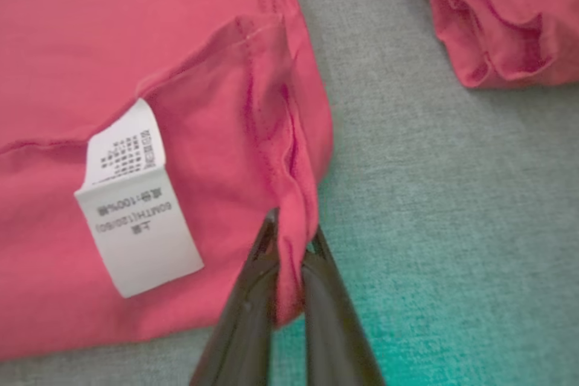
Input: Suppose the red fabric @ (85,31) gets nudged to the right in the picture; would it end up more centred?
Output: Yes.
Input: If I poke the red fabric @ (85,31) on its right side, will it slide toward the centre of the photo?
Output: No.
